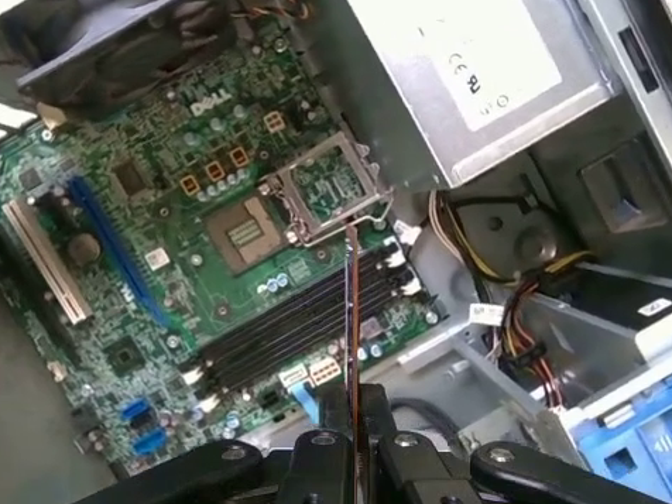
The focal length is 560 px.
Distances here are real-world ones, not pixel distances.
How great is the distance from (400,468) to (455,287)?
289 mm

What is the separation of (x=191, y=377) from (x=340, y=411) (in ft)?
0.748

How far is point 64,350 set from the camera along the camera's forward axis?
1.178ft

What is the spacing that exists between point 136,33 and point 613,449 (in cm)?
26.1

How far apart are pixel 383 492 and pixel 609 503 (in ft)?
0.131

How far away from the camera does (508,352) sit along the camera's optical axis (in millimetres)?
359

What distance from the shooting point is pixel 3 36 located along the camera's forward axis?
8.31 inches

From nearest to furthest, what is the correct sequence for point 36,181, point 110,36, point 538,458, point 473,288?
point 538,458, point 110,36, point 36,181, point 473,288

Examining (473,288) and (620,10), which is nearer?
(620,10)

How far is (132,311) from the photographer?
1.184ft

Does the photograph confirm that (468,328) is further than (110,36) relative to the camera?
Yes

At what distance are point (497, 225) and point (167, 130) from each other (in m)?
0.228

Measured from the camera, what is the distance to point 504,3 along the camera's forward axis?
0.727 ft

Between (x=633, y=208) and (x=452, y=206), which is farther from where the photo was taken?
(x=452, y=206)

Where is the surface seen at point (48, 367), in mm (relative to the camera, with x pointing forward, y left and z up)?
(360, 190, -77)

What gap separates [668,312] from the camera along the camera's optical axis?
9.42 inches

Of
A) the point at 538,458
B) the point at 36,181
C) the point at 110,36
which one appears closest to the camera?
the point at 538,458

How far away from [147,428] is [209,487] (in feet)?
0.978

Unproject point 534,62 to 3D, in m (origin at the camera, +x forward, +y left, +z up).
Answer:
(0.224, -0.079, 0.076)

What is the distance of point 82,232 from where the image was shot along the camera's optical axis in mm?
352

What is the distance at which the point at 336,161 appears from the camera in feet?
1.188

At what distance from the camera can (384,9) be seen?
218 mm

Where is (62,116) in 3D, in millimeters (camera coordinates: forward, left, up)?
(323, 162, 80)
